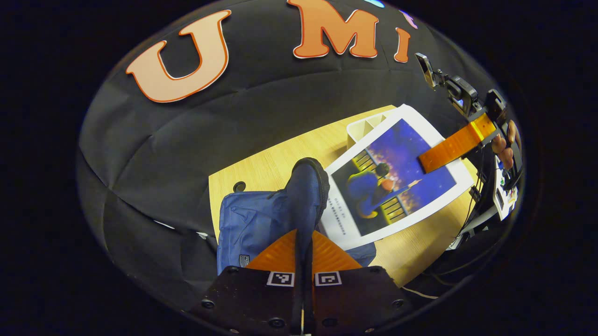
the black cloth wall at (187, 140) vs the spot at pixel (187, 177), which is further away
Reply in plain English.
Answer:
I think the spot at pixel (187, 177).
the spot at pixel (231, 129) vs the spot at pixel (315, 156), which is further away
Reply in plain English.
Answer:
I think the spot at pixel (315, 156).
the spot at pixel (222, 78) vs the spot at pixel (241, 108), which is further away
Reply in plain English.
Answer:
I think the spot at pixel (241, 108).
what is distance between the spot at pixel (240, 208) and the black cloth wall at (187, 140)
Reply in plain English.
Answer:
Close to 341 mm.
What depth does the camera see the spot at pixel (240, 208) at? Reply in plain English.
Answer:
That's 376 mm.
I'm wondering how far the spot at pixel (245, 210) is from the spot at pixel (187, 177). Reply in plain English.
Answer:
Around 401 mm, point to point.
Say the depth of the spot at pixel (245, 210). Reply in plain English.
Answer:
The camera is 373 mm from the spot at pixel (245, 210).
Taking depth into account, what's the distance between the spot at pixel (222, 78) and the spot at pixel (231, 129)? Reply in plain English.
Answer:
Approximately 221 mm.
